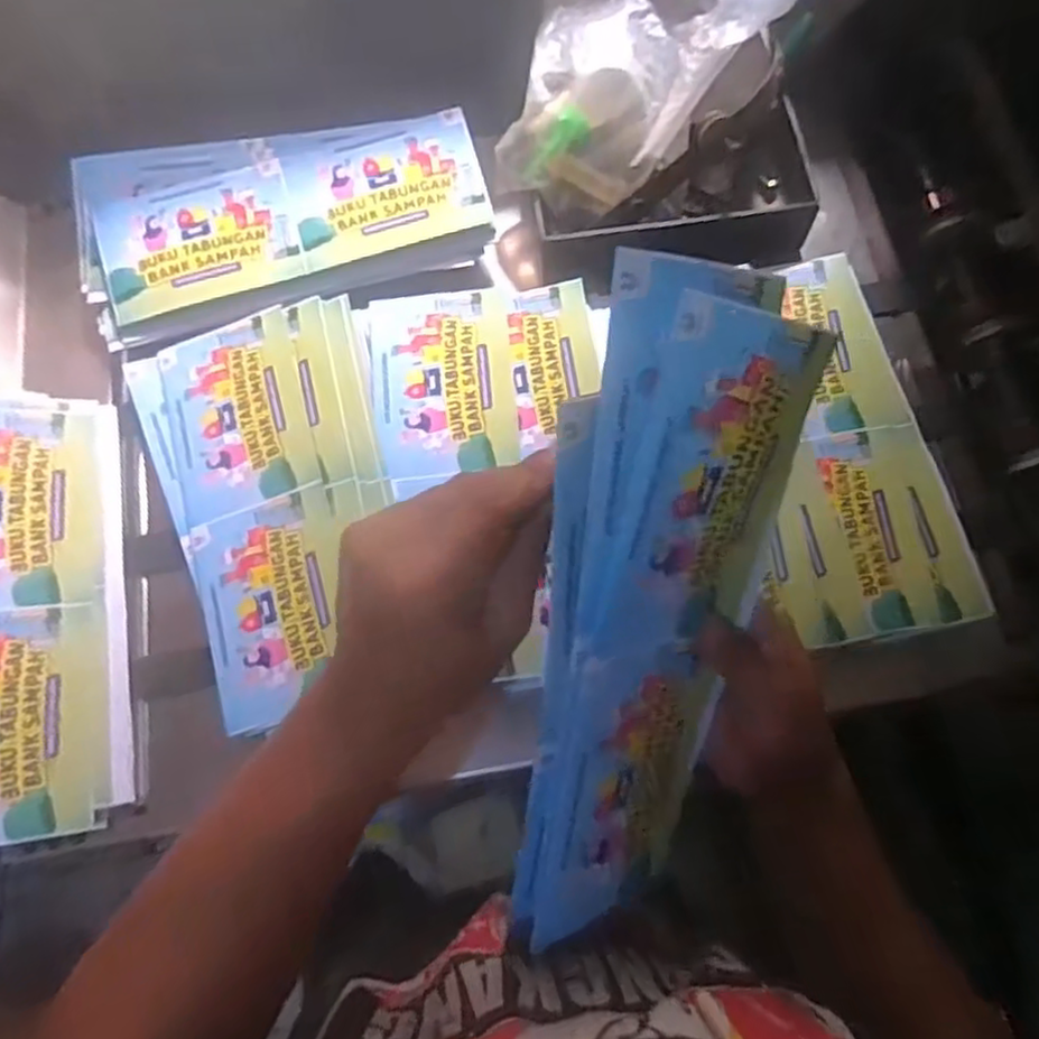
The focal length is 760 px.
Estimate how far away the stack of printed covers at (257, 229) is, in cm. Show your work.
Endpoints: (78, 256), (490, 197)
True span ≈ 33.4 cm
Span in the image = √((490 - 78)² + (256 - 197)²) = 416 px
Depth = focal length × true span / span in the image = 760 × 33.4 / 416 = 61.0 cm
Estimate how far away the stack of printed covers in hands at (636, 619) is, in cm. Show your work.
Endpoints: (742, 269), (534, 951)
True span ≈ 33.2 cm
Span in the image = √((742 - 534)² + (951 - 269)²) = 713 px
Depth = focal length × true span / span in the image = 760 × 33.2 / 713 = 35.4 cm
